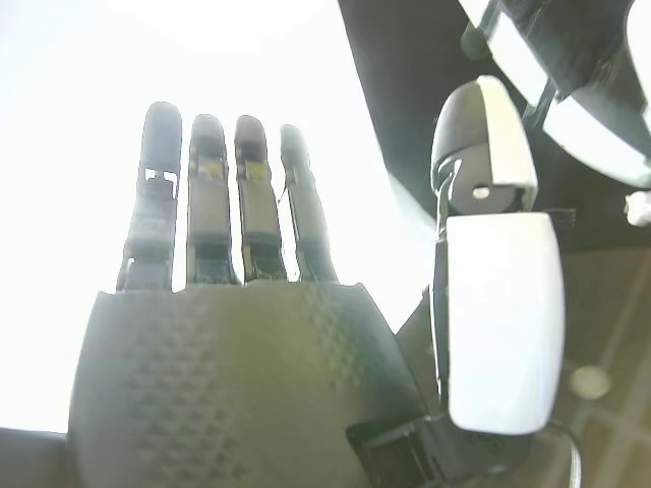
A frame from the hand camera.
Relative to the camera, the spot at pixel (301, 82) sits at a depth of 0.35 meters.
Relative to the camera, the spot at pixel (169, 87) sits at a depth of 0.28 meters.
Relative to the camera, the spot at pixel (54, 23) sits at a depth of 0.23 meters.
Relative to the camera, the spot at pixel (37, 20) sits at a depth of 0.22 meters.
